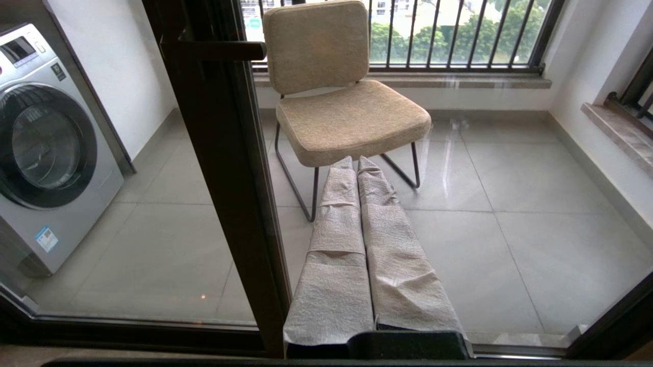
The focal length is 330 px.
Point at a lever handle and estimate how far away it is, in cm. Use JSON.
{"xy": [214, 50], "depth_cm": 34.4}
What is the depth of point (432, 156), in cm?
176.0
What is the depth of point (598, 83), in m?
1.623
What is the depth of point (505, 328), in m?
1.112
